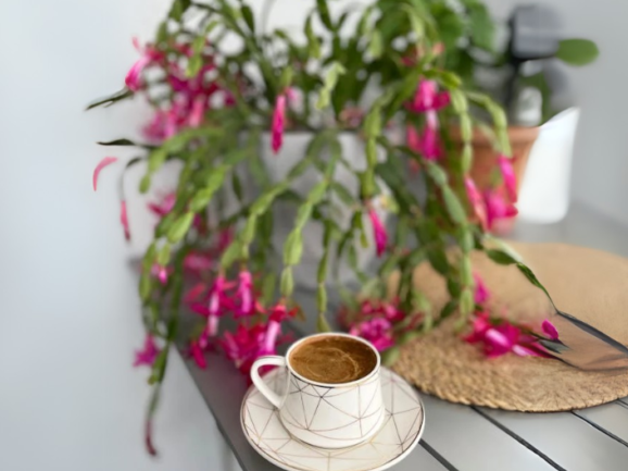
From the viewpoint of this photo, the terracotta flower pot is 972 mm away.
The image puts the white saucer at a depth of 599 mm.
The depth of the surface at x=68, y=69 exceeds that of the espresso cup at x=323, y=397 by 275 mm.
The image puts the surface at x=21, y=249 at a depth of 851 mm.
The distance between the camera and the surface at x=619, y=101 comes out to 891 mm.
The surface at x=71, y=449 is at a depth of 873 mm.
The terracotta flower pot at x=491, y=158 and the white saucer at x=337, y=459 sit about 479 mm from each other.
